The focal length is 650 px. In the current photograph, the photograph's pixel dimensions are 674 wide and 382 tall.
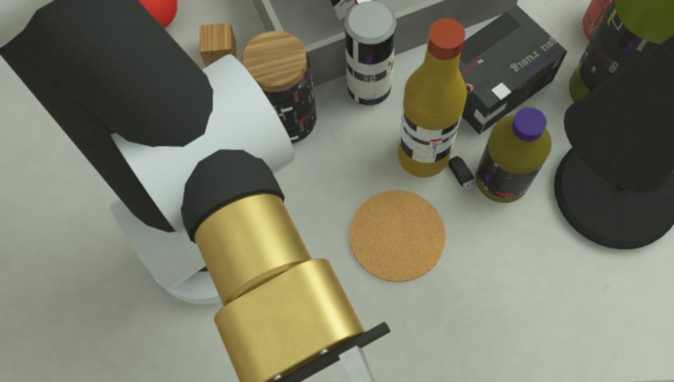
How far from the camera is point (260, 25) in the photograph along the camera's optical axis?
0.834m

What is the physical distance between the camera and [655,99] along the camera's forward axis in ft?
1.283

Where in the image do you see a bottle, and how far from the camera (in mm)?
(513, 155), 638 mm

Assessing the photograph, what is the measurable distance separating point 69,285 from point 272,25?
0.367 meters

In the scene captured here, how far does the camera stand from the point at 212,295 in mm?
669

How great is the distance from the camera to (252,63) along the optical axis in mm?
657

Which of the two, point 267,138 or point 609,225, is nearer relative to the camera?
point 267,138

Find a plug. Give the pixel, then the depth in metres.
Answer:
[462, 173], 0.735 metres

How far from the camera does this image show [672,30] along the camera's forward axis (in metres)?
0.600

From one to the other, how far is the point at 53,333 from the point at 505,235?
497 mm

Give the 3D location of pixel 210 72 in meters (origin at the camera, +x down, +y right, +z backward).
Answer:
(-0.088, -0.094, -0.485)

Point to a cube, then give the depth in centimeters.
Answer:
(216, 42), 78.1 centimeters

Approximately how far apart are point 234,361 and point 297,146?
374 millimetres

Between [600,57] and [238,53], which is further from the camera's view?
[238,53]

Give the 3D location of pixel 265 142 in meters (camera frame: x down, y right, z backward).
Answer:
(-0.035, -0.052, -0.478)

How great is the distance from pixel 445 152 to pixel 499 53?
5.29 inches

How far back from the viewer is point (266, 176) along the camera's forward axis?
1.553 feet

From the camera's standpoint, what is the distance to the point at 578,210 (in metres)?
0.705

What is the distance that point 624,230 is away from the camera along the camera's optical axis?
2.278ft

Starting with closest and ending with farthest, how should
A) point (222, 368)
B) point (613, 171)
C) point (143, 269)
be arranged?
point (613, 171) → point (222, 368) → point (143, 269)

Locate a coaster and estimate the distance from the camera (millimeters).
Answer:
[397,235], 716 millimeters
